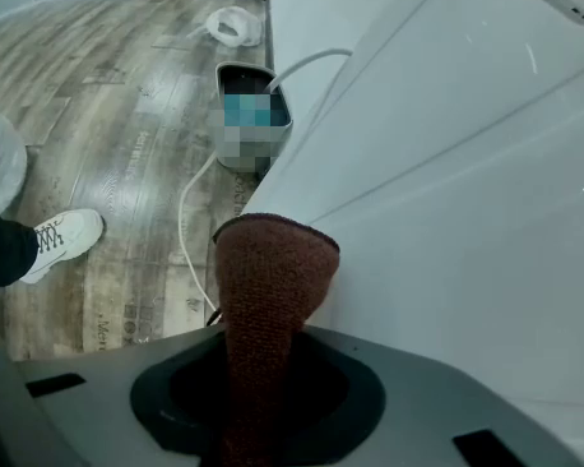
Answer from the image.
Let me know the depth of the brown knitted cloth at (276, 255). Use millimeters. 87 mm
Let me know the depth of the spot at pixel (217, 346). Use millimeters. 76 mm
Let me know the depth of the spot at pixel (146, 306). Use millimeters. 332 mm
Let me know the depth of the spot at pixel (259, 278). Use millimeters. 83 mm
Let me know the depth of the spot at pixel (189, 278). Use millimeters. 390 mm
Let me know the depth of the spot at pixel (297, 95). Use millimeters. 392 mm
